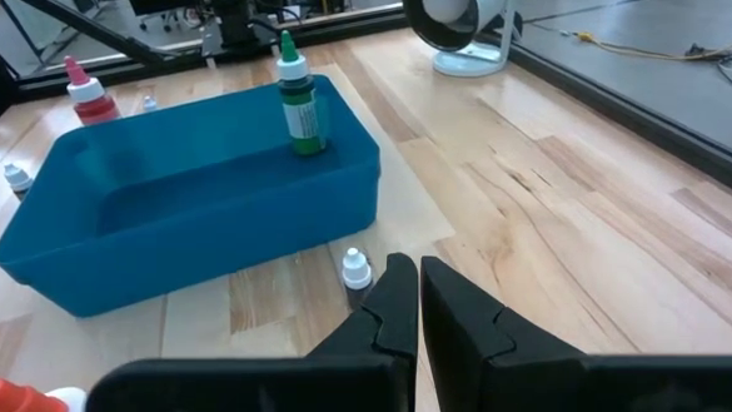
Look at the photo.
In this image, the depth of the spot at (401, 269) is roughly 9.5 cm.
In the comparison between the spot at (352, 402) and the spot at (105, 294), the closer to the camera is the spot at (352, 402).
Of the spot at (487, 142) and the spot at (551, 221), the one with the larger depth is the spot at (487, 142).
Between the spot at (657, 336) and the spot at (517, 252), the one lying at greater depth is the spot at (517, 252).
